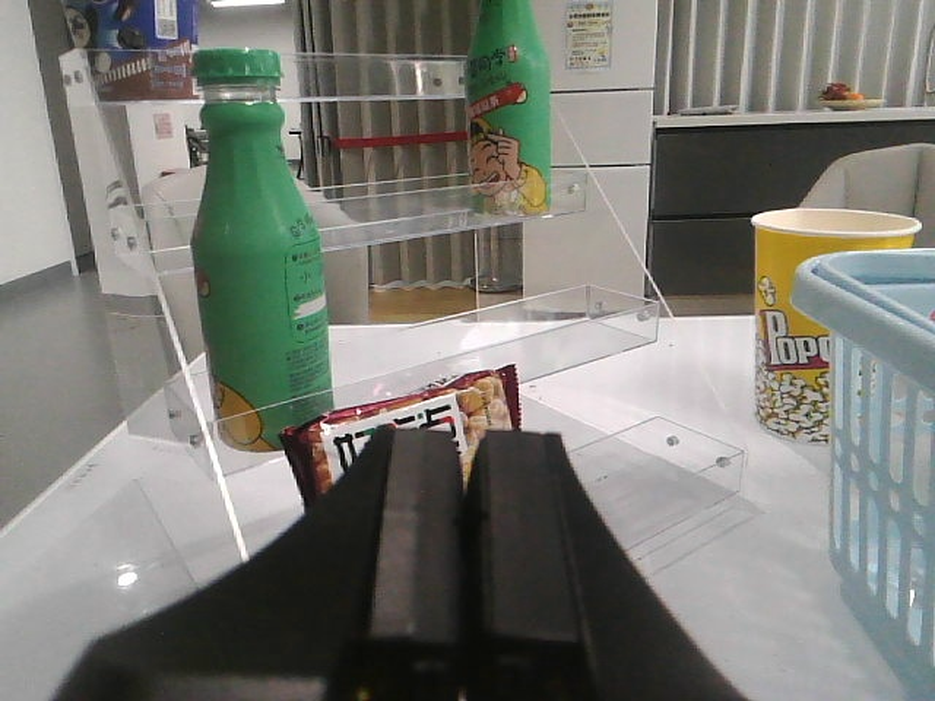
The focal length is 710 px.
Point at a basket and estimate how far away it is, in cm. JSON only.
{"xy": [871, 295], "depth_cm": 32.4}
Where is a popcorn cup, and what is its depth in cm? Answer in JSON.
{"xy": [794, 346], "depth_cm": 57.1}
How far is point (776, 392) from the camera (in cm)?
59.6
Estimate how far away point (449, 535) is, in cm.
8.6
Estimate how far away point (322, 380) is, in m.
0.395
